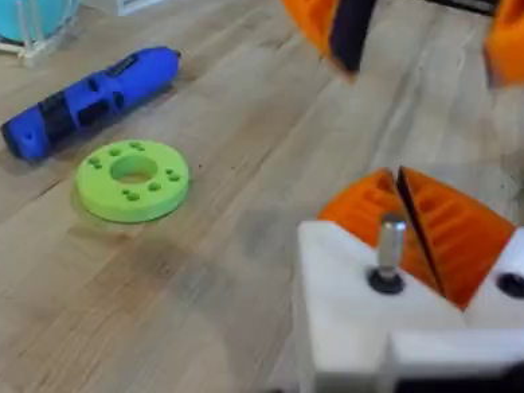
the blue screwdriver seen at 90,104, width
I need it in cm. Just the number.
4.6
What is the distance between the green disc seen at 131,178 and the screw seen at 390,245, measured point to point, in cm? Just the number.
31.7
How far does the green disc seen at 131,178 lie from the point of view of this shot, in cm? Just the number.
41.4
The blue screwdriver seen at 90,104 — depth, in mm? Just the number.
449
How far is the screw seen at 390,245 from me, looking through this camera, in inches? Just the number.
5.5
